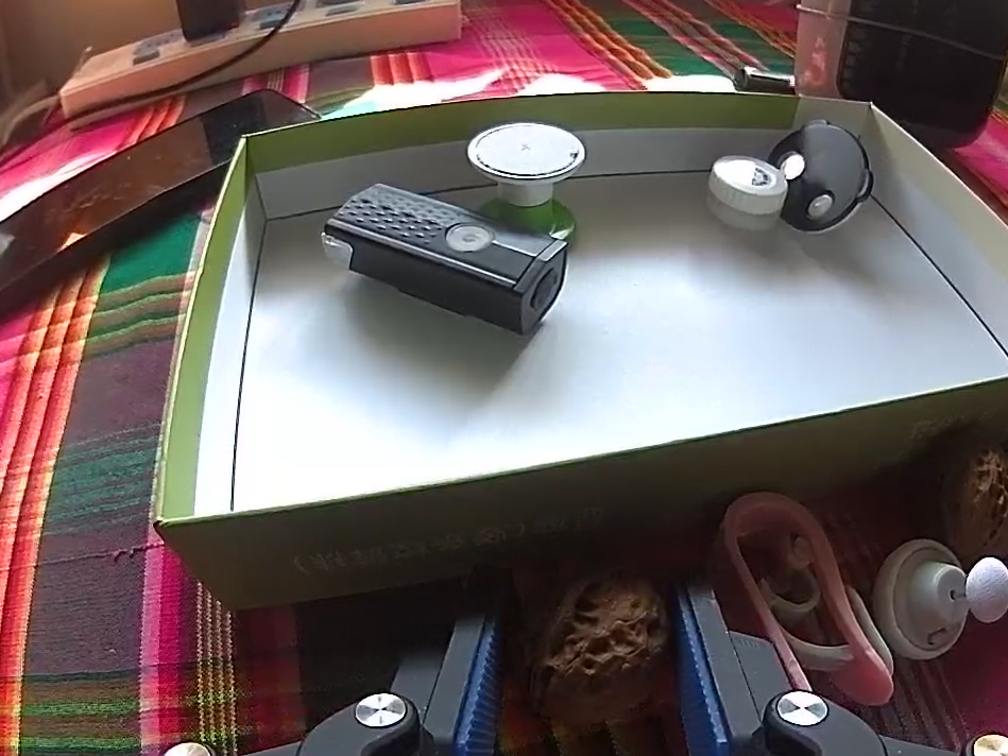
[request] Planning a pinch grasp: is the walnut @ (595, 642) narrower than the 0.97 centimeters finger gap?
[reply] No
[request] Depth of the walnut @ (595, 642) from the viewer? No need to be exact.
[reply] The range from the camera to the walnut @ (595, 642) is 10 centimeters.
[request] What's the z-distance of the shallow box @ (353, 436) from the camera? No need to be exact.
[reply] The distance between the lens and the shallow box @ (353, 436) is 15 centimeters.
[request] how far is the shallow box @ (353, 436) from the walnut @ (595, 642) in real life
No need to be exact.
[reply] The segment joining the walnut @ (595, 642) and the shallow box @ (353, 436) has a length of 8 centimeters.
